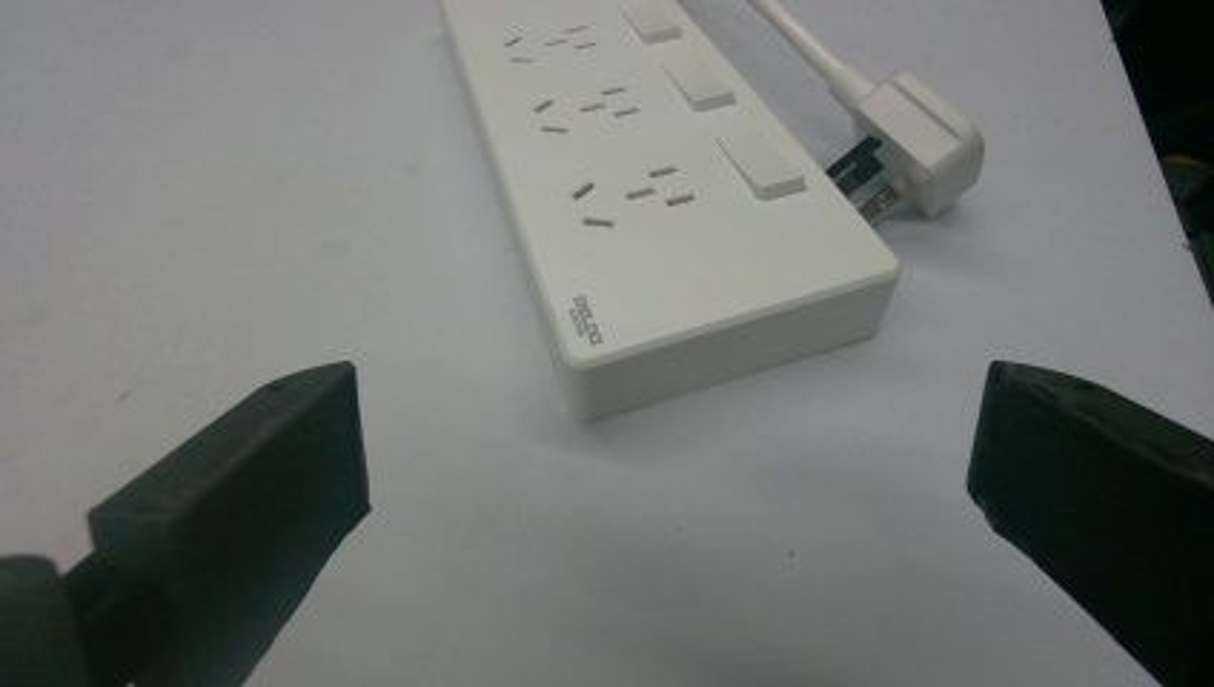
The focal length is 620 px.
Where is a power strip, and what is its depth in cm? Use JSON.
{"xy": [711, 267], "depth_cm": 15.3}
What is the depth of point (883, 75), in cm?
24.6
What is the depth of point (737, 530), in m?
0.139
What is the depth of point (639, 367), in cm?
14.5
